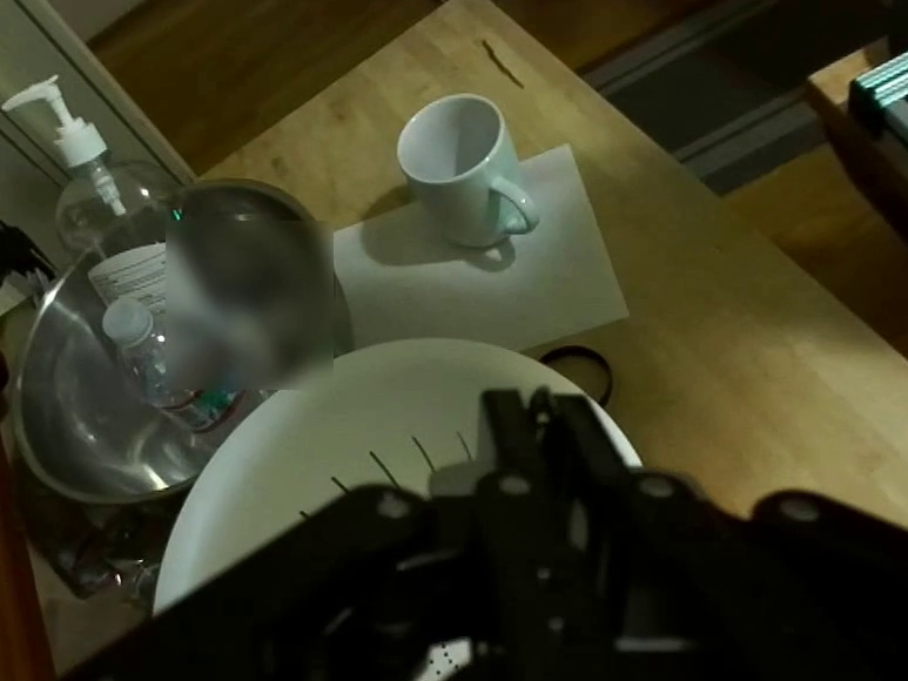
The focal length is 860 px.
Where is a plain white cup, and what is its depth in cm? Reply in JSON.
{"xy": [473, 184], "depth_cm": 60.7}
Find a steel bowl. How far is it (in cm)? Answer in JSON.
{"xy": [102, 446], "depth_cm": 64.7}
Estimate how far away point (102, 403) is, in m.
0.667
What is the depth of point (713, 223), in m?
0.622
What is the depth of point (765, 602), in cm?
9.4
